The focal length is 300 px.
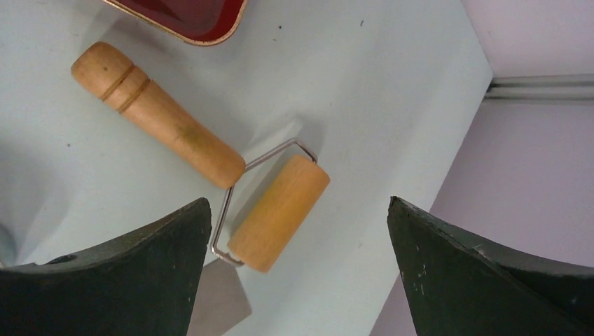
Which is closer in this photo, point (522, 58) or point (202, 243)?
point (202, 243)

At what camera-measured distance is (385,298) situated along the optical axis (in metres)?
0.413

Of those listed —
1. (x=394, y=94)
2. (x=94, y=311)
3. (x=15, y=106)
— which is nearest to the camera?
(x=94, y=311)

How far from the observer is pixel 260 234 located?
235 mm

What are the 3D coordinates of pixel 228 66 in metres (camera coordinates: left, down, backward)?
(0.053, -0.077, -0.226)

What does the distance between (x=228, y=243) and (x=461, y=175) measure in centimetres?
39.4

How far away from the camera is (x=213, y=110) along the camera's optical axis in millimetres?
226

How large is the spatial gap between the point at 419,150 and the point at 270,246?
25.1 cm

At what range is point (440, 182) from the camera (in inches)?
17.23

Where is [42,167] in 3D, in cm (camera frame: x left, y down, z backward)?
(15.0, -0.1, -17.3)

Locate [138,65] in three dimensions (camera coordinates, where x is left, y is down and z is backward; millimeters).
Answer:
(103, -67, -191)

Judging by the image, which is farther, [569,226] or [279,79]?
[569,226]

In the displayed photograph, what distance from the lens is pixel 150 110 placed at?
0.178 meters

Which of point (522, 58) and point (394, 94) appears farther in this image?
point (522, 58)

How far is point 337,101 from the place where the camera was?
29.4 centimetres

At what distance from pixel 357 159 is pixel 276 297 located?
0.165 meters

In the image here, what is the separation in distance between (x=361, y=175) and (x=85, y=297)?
295mm

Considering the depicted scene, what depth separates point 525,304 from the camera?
0.211 ft

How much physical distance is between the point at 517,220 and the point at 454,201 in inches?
3.35

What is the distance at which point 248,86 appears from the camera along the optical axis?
23.8 cm

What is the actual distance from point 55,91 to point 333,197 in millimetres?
240

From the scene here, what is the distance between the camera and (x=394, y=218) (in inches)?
5.52

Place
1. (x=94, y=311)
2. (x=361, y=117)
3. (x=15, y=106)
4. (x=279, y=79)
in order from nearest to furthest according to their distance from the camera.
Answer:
(x=94, y=311) < (x=15, y=106) < (x=279, y=79) < (x=361, y=117)
